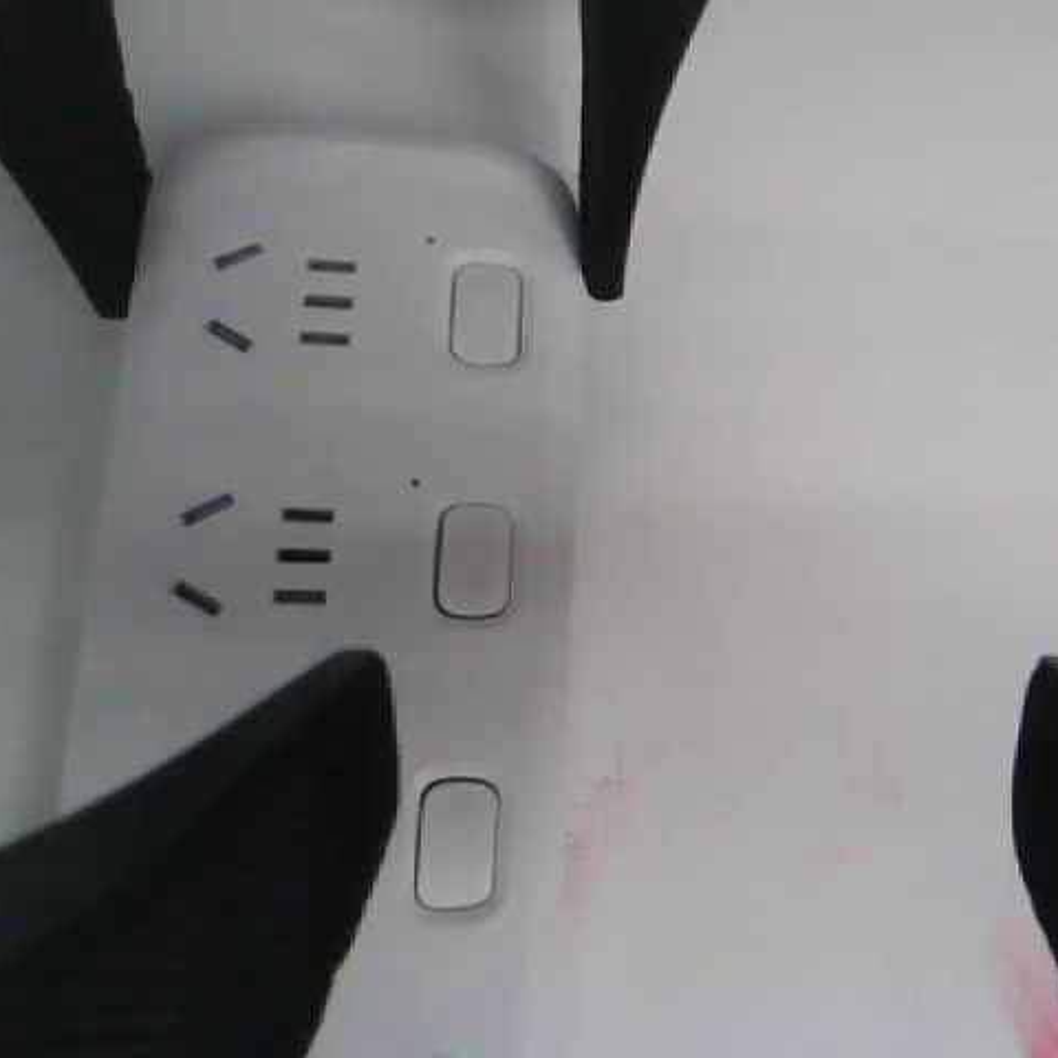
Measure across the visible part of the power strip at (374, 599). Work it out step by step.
Real size ≈ 7.0 cm
Edge pixels: (91, 589), (567, 606)
Apparent size = √((567 - 91)² + (606 - 589)²) = 476 px
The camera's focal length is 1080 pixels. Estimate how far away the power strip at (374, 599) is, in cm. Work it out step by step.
Distance = focal length · real size / apparent size = 1080 · 7.0 / 476 = 15.9 cm
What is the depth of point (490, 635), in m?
0.169
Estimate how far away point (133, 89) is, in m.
0.211
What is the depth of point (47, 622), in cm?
18.3
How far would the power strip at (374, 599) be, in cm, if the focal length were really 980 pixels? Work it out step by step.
Distance = focal length · real size / apparent size = 980 · 7.0 / 476 = 14.4 cm
